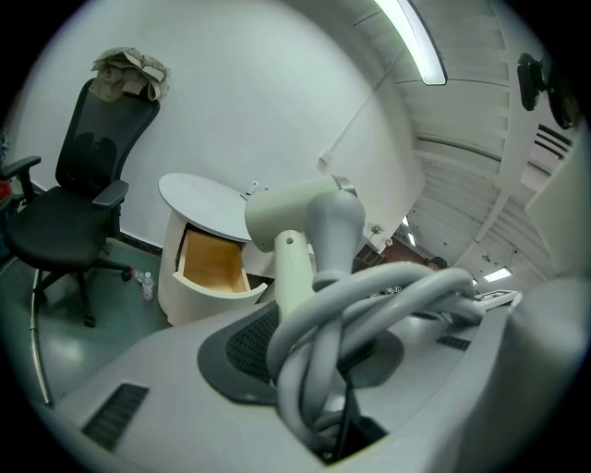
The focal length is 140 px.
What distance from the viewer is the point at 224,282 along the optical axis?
0.49m

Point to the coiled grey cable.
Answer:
[369,304]

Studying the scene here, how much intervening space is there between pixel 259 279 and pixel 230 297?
114.9 centimetres

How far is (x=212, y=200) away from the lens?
0.50m

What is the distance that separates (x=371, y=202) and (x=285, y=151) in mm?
1121

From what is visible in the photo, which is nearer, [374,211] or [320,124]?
[320,124]

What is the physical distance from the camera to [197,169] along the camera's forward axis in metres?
0.69

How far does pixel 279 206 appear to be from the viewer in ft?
0.45

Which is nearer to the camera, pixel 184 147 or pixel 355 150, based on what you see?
pixel 184 147

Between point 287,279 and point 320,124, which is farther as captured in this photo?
point 320,124

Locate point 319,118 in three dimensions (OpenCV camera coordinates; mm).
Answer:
(180, -821, 806)

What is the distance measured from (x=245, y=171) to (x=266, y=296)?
945mm

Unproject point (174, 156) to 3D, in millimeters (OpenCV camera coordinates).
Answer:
(-691, -456, 596)

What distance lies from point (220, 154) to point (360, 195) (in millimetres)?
1274

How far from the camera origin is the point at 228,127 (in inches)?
25.39

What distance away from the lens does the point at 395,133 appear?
1.09 metres

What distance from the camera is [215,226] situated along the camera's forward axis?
0.36m

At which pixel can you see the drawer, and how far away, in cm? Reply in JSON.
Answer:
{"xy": [211, 262], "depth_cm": 52.4}

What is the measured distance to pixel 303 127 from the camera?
804 mm
